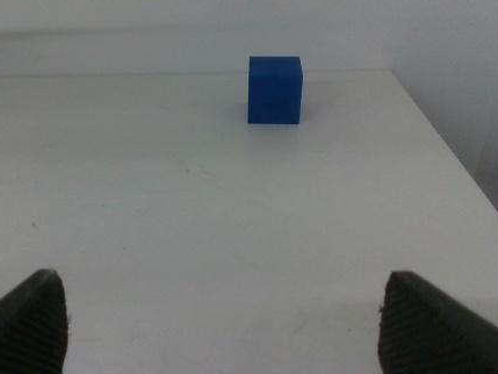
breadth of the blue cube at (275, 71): 4.9 cm
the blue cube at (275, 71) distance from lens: 49.8 cm
